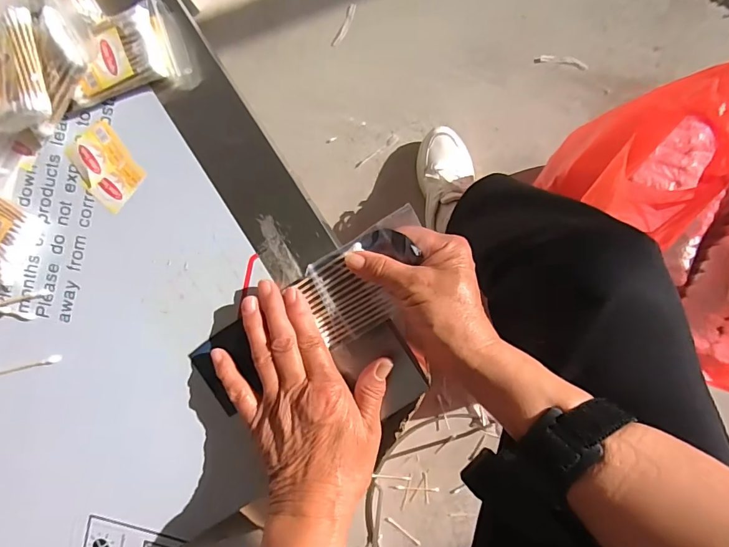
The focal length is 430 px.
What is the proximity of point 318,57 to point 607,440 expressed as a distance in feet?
2.58

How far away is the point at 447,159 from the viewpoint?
0.72m

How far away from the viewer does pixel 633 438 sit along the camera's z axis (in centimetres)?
24.2

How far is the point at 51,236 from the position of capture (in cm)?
35.3

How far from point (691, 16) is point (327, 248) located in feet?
2.77

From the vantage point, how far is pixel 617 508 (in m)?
0.23

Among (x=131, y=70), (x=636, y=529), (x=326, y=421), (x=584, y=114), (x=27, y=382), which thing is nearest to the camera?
(x=636, y=529)

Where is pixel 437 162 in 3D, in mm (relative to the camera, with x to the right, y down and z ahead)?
(122, -186, 714)

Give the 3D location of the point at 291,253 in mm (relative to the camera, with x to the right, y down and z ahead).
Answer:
(-57, -16, 335)

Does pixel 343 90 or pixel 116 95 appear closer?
pixel 116 95

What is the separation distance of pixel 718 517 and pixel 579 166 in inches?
17.82

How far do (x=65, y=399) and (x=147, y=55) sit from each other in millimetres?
325

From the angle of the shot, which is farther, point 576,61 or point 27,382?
point 576,61

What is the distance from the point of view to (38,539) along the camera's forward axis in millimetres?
410

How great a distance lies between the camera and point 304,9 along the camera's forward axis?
2.605 ft

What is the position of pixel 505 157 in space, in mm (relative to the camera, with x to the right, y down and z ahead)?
(248, -204, 755)

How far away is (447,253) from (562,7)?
2.369 ft

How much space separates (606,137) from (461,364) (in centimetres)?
40.4

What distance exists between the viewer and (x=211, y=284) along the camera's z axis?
13.44 inches

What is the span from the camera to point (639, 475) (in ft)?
0.76

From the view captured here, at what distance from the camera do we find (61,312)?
35.0cm

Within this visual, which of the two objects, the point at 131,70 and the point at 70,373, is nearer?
the point at 131,70

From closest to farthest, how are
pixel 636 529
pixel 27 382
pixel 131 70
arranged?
pixel 636 529
pixel 131 70
pixel 27 382
